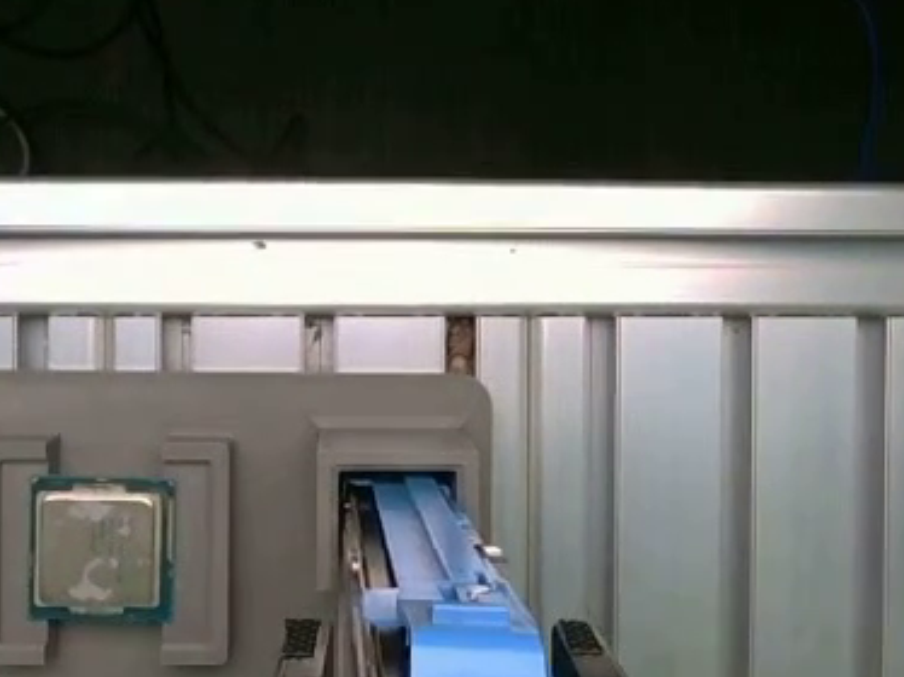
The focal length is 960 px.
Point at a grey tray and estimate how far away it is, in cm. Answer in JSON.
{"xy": [262, 421], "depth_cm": 25.8}
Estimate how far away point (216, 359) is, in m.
0.266
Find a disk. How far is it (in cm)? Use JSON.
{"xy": [438, 583], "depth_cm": 14.8}
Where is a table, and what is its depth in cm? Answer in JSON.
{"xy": [779, 494], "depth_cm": 27.5}
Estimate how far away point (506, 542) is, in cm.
27.1
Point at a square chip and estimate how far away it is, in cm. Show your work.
Pixel: (100, 547)
Edge pixels: (31, 548), (173, 551)
Span in pixels = sqrt((173 - 31)^2 + (551 - 548)^2) = 142 px
True span: about 3.7 cm
Depth = focal length * true span / span in pixels = 960 * 3.7 / 142 = 25.0 cm
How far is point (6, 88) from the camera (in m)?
1.091
